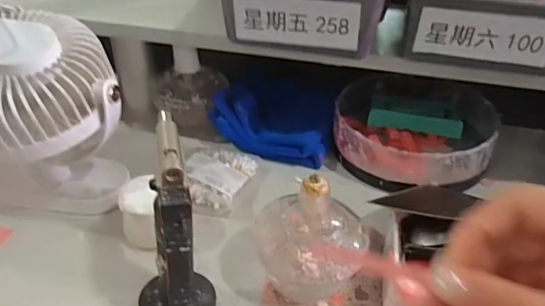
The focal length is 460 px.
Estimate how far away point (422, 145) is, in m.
0.517
